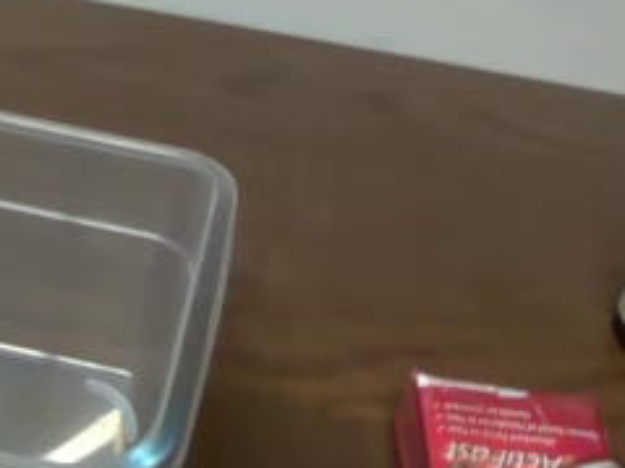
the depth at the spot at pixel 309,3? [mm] The spot at pixel 309,3 sits 589 mm from the camera.
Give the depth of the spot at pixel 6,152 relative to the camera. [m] The distance from the camera to the spot at pixel 6,152 is 0.268 m.
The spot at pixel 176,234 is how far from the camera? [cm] The spot at pixel 176,234 has a depth from the camera of 27.8 cm.
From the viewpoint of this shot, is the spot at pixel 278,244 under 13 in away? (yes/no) No.
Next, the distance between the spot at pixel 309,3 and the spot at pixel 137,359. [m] The Euclidean distance from the spot at pixel 309,3 to the spot at pixel 137,359 measures 0.348 m.
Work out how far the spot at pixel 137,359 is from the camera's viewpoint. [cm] Relative to the camera, the spot at pixel 137,359 sits at a depth of 31.8 cm.
